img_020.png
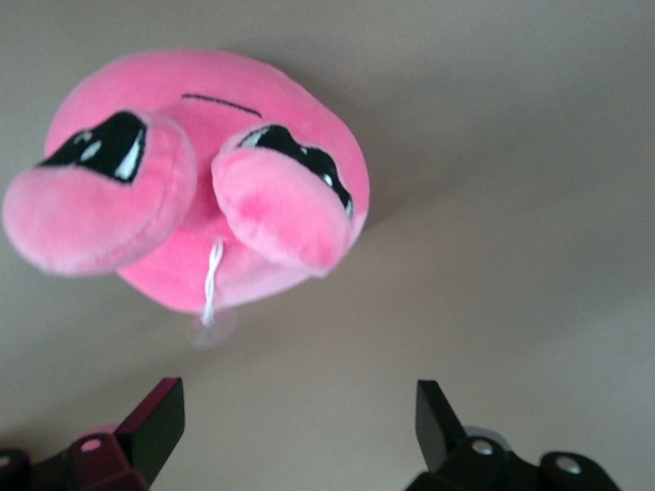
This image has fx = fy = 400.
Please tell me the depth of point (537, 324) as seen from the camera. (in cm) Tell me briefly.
Roughly 37.8 centimeters.
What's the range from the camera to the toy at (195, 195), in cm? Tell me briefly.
It's roughly 14.9 centimeters from the lens.
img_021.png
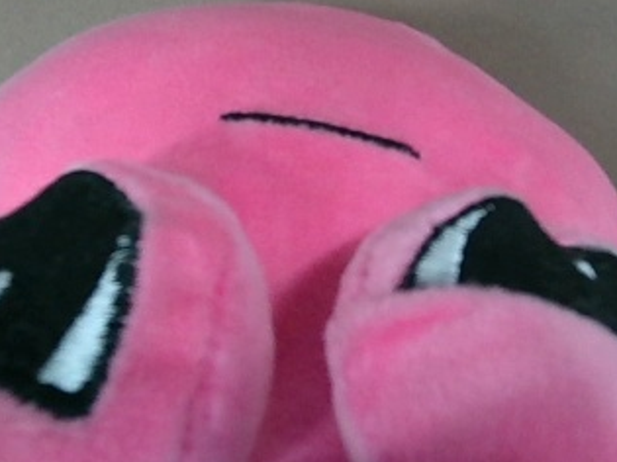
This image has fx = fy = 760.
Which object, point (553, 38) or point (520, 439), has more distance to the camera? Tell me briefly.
Point (553, 38), I'd say.
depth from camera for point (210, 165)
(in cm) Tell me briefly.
I'd say 14.8 centimeters.
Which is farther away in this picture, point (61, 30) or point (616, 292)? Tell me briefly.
I think point (61, 30).
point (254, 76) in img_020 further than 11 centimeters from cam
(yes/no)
Yes
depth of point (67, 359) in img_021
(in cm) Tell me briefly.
Roughly 9.7 centimeters from the viewpoint.
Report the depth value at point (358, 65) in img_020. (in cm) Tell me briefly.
Estimated at 28.7 centimeters.
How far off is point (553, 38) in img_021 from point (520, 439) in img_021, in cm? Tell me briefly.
approx 18.5 centimeters
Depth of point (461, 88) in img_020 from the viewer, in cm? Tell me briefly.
29.8 centimeters, roughly.
